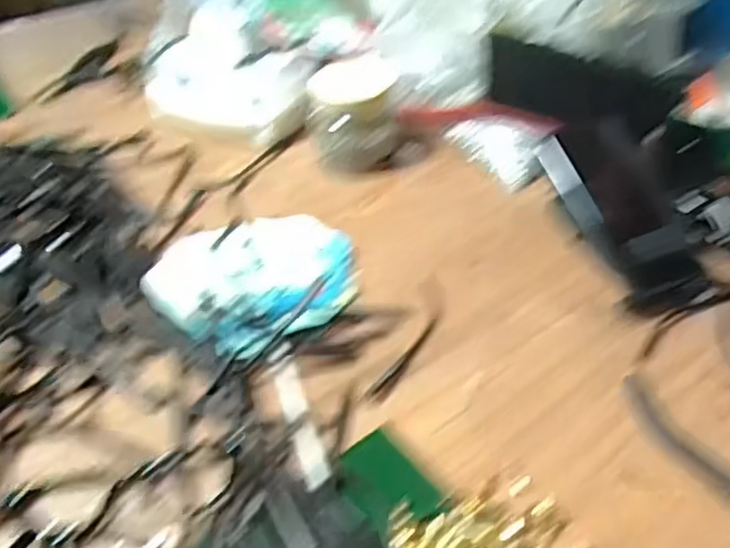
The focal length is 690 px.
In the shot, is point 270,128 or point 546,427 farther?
point 270,128

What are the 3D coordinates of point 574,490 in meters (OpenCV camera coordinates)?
(0.128, 0.132, 0.416)

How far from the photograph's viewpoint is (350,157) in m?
0.67

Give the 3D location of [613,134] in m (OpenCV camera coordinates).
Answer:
(0.241, -0.135, 0.656)

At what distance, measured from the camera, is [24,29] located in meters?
1.01

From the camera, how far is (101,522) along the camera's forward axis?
1.375 ft

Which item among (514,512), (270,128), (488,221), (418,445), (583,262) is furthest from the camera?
(270,128)

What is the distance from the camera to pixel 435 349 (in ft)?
1.69

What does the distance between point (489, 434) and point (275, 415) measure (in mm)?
146

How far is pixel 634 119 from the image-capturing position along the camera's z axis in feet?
2.10

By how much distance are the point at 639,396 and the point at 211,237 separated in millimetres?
371

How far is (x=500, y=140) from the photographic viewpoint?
68.2cm

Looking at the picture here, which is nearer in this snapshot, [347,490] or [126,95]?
[347,490]

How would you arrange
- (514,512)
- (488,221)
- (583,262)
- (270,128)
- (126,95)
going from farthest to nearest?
(126,95)
(270,128)
(488,221)
(583,262)
(514,512)

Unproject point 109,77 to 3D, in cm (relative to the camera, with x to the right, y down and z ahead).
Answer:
(-30.4, -23.4, 84.9)

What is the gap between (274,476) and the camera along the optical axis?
42.9 centimetres

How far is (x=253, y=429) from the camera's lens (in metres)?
0.45

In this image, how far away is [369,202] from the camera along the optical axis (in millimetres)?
661

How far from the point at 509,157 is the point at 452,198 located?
0.08m

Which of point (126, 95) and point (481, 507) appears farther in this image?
point (126, 95)

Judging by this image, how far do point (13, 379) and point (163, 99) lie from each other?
38.5 centimetres

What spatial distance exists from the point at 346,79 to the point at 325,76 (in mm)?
20

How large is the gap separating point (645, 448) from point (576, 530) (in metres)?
0.08
